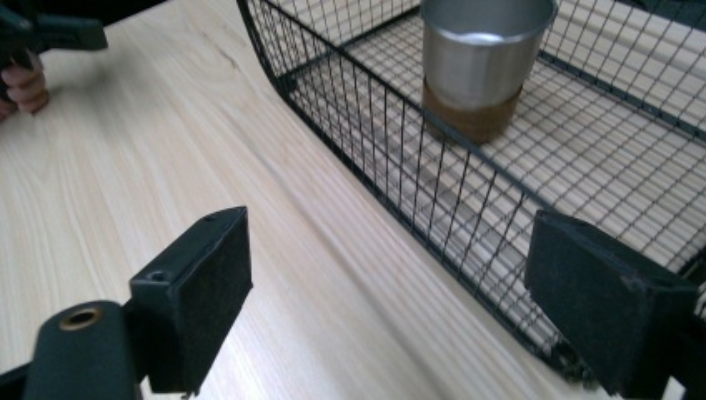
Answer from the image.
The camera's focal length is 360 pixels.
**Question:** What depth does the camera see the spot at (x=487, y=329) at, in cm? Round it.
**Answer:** 20

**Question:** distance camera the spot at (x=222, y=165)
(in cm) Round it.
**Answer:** 29

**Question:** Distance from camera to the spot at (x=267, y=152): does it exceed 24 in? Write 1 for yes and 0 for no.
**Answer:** 0

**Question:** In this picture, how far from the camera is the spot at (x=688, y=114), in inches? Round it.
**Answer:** 10

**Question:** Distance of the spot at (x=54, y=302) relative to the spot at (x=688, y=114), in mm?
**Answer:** 465

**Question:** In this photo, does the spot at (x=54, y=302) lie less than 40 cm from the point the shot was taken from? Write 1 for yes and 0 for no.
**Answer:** 1

